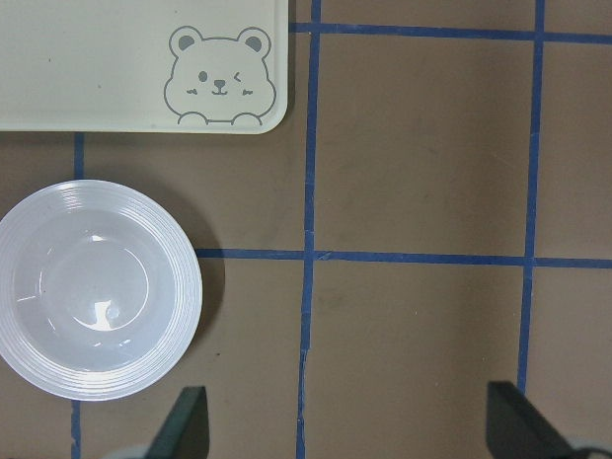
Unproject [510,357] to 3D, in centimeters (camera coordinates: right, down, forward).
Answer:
(22.6, 14.2, 50.0)

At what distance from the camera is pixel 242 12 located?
1.555 feet

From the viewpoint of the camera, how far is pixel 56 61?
1.557ft

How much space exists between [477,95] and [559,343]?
286mm

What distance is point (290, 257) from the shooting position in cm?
49.3

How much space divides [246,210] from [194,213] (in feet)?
0.18

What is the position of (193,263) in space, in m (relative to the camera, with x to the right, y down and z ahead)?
(-0.113, 0.034, 0.463)

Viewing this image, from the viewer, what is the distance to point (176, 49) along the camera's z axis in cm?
47.5

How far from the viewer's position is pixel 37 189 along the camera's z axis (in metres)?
0.49

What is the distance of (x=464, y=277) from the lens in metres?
0.49

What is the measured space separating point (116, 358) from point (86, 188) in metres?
0.18

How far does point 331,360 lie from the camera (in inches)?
19.66

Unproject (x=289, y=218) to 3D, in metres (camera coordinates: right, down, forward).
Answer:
(-0.017, -0.012, 0.490)

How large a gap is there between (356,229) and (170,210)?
20.0cm

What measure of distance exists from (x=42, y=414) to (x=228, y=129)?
370 millimetres

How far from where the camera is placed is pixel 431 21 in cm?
47.7

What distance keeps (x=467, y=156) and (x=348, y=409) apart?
304 mm

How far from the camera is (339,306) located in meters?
0.50
